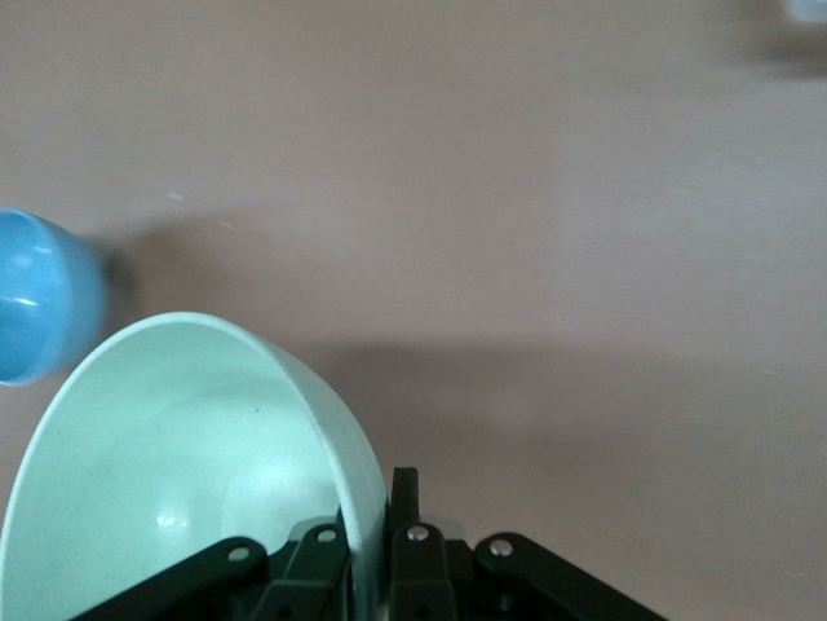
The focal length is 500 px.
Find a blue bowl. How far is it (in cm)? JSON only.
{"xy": [39, 312], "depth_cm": 40.0}
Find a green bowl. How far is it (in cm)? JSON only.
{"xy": [182, 480], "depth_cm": 18.9}
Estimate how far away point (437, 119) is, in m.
0.328
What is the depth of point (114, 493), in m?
0.176
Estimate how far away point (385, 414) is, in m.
0.352
